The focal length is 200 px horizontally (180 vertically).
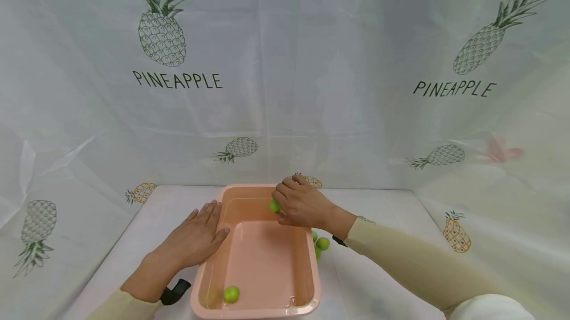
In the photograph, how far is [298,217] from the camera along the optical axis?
41.9 cm

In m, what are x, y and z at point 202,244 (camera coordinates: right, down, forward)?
(-0.153, 0.176, 0.379)

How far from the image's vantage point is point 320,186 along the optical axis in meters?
0.765

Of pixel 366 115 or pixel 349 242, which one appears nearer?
pixel 349 242

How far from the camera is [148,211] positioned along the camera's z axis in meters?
0.679

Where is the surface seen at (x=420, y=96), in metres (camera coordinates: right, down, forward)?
(0.311, -0.161, 0.464)

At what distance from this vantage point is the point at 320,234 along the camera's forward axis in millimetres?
607

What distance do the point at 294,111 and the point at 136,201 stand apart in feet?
1.966

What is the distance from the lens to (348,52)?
1.328 ft

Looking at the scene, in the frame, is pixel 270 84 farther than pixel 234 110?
No

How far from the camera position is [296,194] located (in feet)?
1.409

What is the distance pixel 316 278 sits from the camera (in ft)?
1.251

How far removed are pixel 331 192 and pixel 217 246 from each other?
50.4 centimetres

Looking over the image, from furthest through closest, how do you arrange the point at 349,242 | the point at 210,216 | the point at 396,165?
the point at 396,165 → the point at 210,216 → the point at 349,242

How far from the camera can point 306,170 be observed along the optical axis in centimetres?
69.8

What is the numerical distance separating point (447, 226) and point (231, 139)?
2.382 ft

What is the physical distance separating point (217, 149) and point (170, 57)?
27.6 centimetres

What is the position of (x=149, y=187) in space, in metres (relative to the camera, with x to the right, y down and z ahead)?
(-0.489, 0.109, 0.734)

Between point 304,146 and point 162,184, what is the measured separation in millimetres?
559

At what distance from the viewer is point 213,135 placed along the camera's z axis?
55.7cm

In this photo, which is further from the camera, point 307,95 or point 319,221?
point 307,95

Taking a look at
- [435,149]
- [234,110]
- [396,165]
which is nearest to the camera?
[234,110]

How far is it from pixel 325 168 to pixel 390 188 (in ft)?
0.935
